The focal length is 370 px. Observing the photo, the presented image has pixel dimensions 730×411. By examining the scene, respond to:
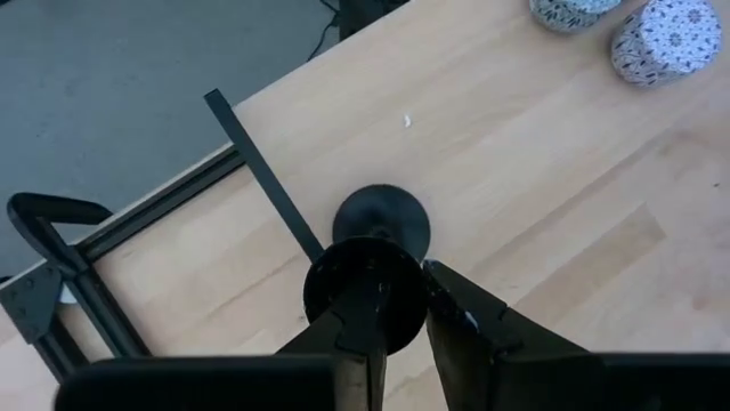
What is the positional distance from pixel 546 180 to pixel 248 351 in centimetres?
33.5

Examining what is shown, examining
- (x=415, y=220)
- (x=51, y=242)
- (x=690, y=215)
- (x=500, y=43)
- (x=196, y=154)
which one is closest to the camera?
(x=415, y=220)

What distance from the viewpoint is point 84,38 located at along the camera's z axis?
121.9 centimetres

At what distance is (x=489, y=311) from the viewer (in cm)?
7.2

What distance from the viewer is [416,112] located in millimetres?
275

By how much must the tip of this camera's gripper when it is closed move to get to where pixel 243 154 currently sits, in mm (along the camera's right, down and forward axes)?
(-92, -55, 131)

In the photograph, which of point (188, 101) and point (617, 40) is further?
point (188, 101)

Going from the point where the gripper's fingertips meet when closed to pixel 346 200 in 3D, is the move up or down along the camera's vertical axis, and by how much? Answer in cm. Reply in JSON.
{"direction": "up", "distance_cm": 2.5}

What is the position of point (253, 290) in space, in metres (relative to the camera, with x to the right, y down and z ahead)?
(-0.123, 0.087, 0.397)

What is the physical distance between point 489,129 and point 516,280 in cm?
21.8

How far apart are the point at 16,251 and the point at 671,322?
164.5 cm

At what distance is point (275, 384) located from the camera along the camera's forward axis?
36 mm

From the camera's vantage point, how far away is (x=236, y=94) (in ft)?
4.091

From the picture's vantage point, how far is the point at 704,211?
1.481 ft

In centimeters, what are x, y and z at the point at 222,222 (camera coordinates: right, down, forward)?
(-15.7, 1.4, 39.9)

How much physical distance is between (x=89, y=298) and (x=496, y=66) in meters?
0.435

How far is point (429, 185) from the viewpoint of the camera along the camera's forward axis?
0.892ft

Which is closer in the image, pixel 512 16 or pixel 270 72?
pixel 512 16

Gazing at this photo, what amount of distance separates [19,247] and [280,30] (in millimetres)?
1097

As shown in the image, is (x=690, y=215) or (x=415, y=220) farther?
(x=690, y=215)

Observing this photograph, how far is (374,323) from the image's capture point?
68 millimetres

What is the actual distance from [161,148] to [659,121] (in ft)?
4.284

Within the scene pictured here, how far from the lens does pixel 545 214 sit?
280 mm

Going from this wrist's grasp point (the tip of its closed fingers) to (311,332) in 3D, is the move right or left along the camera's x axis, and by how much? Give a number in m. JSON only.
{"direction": "left", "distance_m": 0.020}

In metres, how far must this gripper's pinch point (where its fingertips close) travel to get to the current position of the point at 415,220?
0.154

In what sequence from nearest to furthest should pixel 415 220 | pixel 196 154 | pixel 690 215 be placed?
pixel 415 220
pixel 690 215
pixel 196 154

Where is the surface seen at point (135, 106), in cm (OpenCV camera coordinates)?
(-77.4, -34.1, 121.6)
